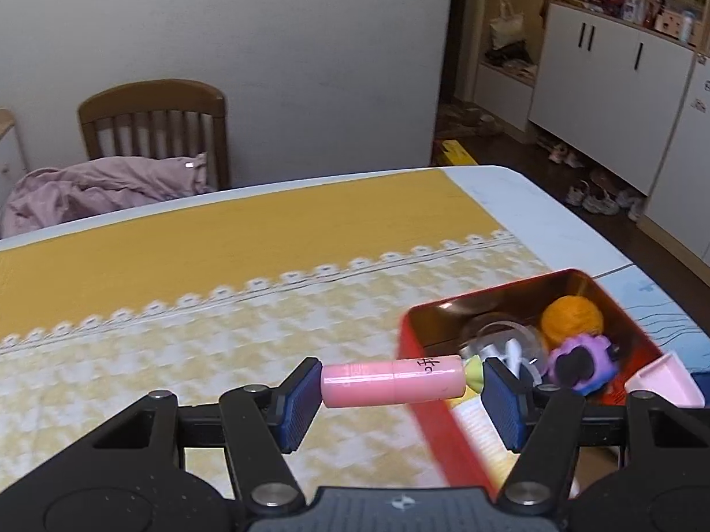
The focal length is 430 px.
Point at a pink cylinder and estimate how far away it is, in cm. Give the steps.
Pixel: (406, 380)
Endpoints: (391, 362), (395, 404)
Size in pixels = sqrt((395 - 391)^2 + (404 - 362)^2) = 42 px
Actual size ≈ 1.4 cm
Distance = focal length * actual size / size in pixels = 430 * 1.4 / 42 = 14.3 cm
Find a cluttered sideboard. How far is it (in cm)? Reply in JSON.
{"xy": [699, 31], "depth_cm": 143.0}
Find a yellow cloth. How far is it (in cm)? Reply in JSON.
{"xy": [137, 263], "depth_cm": 40.7}
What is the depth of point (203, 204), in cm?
50.3
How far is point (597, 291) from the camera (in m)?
0.353
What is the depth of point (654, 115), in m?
1.763
